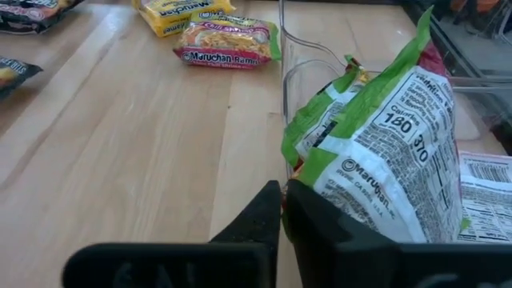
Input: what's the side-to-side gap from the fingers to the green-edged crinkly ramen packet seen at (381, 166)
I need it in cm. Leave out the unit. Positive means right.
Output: +4
